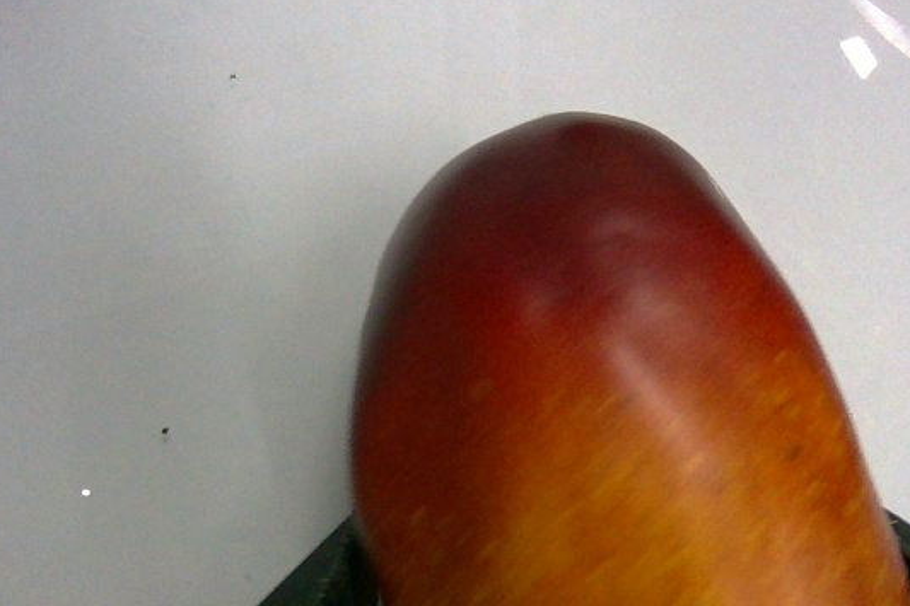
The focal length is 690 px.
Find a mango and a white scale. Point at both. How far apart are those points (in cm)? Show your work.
Mango: at (617, 483), depth ≈ 6.2 cm
White scale: at (175, 195), depth ≈ 12.0 cm
Gap in the image plane ≈ 8.3 cm
Depth gap = 12.0 - 6.2 = 5.8 cm
Total distance = sqrt(gap in the image plane^2 + depth gap^2) = sqrt(8.3^2 + 5.8^2) = 10.1 cm
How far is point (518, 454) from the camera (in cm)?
6.4
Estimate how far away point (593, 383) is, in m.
0.065
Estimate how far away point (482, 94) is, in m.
0.140
